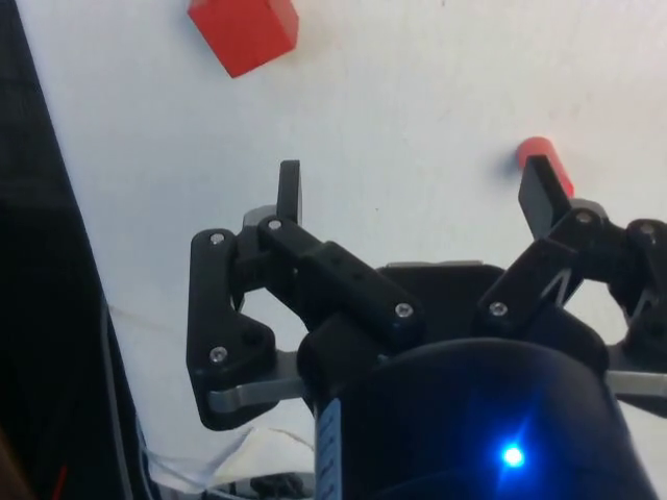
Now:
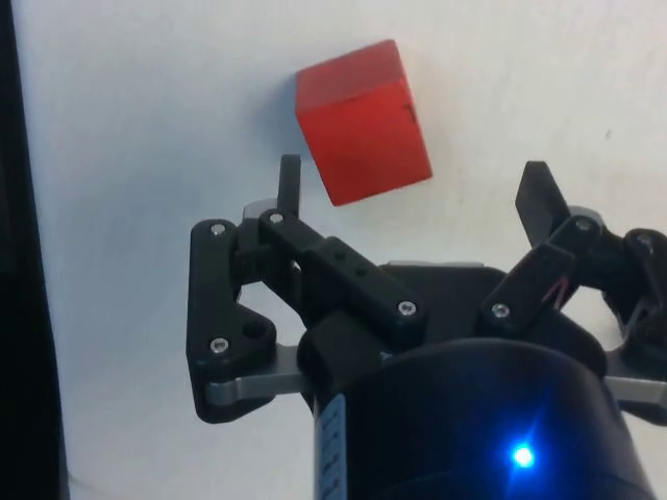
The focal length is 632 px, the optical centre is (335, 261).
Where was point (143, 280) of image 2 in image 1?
[132, 161]
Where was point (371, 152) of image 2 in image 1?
[246, 35]
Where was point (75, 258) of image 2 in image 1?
[82, 148]
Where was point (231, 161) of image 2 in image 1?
[172, 60]
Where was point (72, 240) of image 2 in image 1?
[76, 134]
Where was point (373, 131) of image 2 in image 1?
[243, 19]
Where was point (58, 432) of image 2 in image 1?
[99, 289]
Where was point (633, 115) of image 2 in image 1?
out of view
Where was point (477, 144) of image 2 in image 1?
[347, 24]
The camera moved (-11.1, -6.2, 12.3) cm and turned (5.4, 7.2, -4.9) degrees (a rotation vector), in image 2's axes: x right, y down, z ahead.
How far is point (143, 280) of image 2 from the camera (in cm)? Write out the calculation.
In image 1: (132, 161)
Lens distortion: small
Corrected for the turn = (132, 161) rotated by (-5.4, -7.2, 4.9) degrees = (51, 197)
Shift in x = 51 - 143 = -92 px
Pixels from centre = 51 - 335 = -284 px
Depth = (focal length * move right - pixels from centre * move ahead) / shift = (632 * (-11.1) - (-284) * 12.3) / (-92) = (-7015.2 - (-3493.2)) / (-92) = -3522 / (-92) = 38.3 cm
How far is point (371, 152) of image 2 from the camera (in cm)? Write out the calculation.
In image 1: (246, 35)
Lens distortion: small
Corrected for the turn = (246, 35) rotated by (-5.4, -7.2, 4.9) degrees = (184, 86)
Shift in x = 184 - 371 = -187 px
Pixels from centre = 184 - 335 = -151 px
Depth = (focal length * move right - pixels from centre * move ahead) / shift = (632 * (-11.1) - (-151) * 12.3) / (-187) = (-7015.2 - (-1857.3)) / (-187) = -5157.9 / (-187) = 27.6 cm
